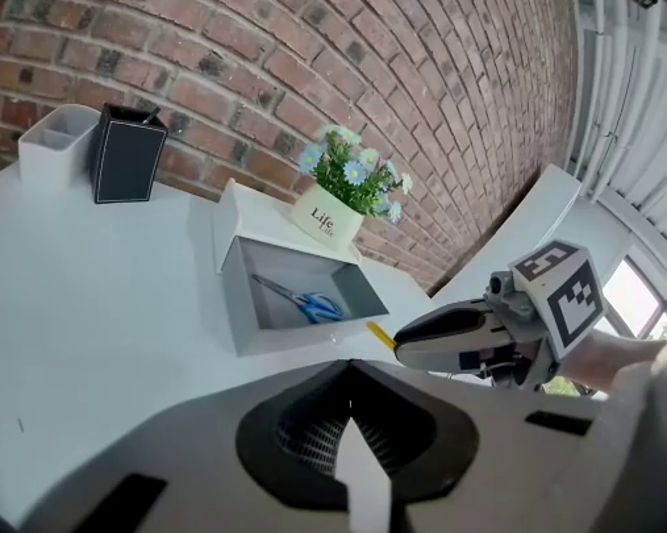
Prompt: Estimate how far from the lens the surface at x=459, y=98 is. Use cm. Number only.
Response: 39.8

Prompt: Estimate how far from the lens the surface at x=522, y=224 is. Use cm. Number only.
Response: 93.0

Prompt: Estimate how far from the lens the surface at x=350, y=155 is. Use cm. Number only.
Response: 28.0

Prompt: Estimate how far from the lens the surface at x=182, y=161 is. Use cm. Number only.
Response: 29.1

